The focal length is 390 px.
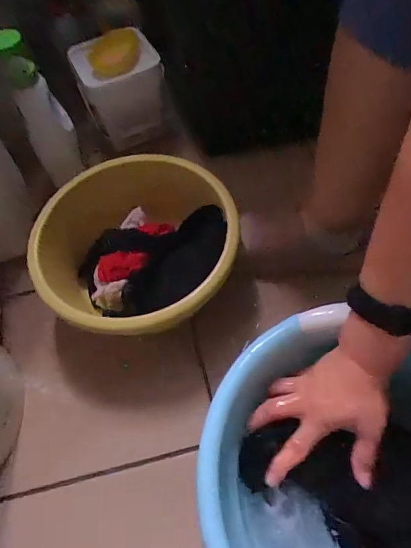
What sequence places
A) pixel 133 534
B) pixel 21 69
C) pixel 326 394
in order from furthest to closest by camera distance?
pixel 21 69
pixel 133 534
pixel 326 394

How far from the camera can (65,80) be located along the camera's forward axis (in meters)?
0.666

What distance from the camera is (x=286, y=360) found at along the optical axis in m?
0.442

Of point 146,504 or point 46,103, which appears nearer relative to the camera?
point 146,504

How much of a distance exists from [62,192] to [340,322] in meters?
0.464

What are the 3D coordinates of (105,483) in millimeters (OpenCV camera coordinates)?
(-133, 279, 520)

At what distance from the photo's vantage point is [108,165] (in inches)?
24.70

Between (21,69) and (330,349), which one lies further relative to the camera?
(21,69)

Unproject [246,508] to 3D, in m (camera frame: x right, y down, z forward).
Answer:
(0.045, 0.260, 0.433)

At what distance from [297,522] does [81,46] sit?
2.683 ft

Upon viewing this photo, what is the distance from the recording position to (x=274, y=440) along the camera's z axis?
420 mm

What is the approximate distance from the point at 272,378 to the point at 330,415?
7.4cm

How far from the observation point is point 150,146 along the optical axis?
834 mm

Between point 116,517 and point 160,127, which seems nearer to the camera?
point 116,517

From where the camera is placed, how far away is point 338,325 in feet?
1.437

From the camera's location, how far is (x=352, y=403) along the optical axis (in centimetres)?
38.8

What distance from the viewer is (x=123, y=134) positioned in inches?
30.98

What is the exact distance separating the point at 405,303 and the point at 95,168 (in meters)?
0.494

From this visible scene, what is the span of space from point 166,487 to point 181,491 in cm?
2.1

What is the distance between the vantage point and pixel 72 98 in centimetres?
69.4

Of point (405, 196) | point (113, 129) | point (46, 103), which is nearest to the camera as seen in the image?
point (405, 196)

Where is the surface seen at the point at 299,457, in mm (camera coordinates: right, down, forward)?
(96, 186, 397)

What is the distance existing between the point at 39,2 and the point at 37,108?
0.151 m
